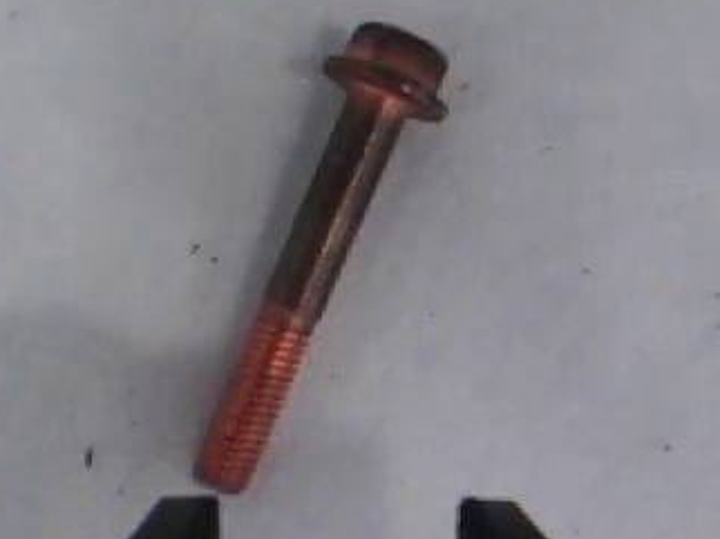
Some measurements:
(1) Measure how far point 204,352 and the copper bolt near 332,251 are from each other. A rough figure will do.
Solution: 25 mm
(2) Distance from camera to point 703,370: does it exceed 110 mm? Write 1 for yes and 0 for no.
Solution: 1
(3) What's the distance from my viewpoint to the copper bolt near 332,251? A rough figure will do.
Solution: 169 mm
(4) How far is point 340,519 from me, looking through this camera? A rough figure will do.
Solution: 174 mm
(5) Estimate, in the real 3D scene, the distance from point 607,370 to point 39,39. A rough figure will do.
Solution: 104 mm
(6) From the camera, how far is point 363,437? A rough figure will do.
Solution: 175 mm
